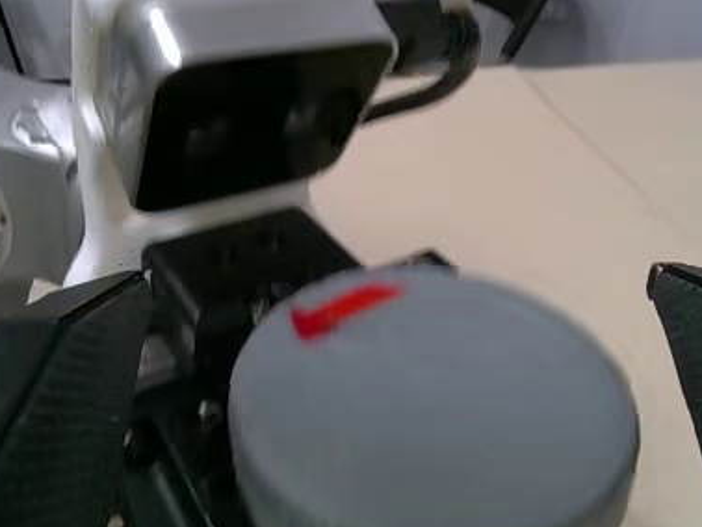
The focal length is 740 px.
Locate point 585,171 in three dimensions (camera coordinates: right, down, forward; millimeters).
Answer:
(160, -63, 493)

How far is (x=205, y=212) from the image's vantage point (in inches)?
5.81

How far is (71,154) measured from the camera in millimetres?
196

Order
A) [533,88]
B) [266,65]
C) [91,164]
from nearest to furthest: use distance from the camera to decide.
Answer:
[266,65], [91,164], [533,88]

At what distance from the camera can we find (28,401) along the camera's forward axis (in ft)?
0.211

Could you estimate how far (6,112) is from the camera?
200mm

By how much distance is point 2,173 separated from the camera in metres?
0.192

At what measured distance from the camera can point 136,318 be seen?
0.090 metres

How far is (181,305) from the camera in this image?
13.1 centimetres

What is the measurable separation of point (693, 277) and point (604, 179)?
416mm

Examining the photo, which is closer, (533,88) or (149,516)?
(149,516)

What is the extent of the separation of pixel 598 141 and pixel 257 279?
449 mm

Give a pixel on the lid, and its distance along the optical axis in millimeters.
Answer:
[433,412], 77 millimeters

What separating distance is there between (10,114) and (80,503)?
0.158 m

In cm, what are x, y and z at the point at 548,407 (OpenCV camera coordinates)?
(2.2, 1.6, 8.1)

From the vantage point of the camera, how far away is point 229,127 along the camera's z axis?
115mm

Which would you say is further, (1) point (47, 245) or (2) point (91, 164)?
(1) point (47, 245)
